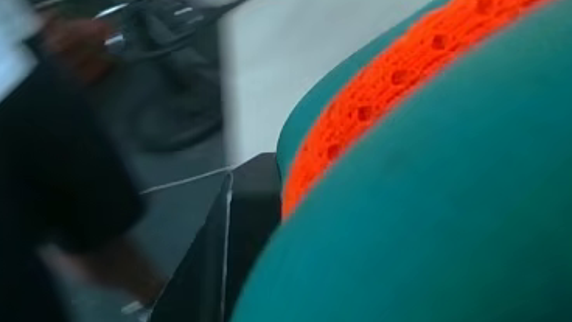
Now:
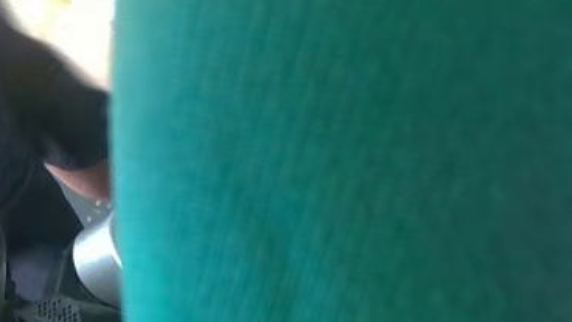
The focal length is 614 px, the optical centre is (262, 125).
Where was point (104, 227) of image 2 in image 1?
out of view
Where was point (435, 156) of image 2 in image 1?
out of view
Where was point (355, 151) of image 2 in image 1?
out of view
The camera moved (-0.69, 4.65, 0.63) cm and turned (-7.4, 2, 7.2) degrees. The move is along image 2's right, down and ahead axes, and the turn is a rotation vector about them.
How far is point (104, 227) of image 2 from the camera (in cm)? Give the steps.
Match in image 1: out of view, so can't triangulate
Depth by eye ≈ 45.6 cm
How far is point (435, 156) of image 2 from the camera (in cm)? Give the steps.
Match in image 1: out of view, so can't triangulate
Depth by eye ≈ 5.7 cm
